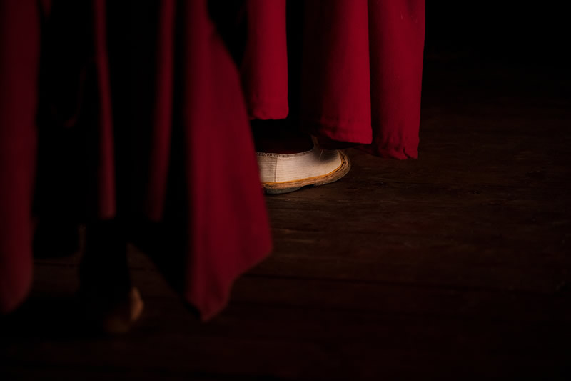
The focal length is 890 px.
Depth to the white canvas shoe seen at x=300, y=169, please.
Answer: about 187.0 cm
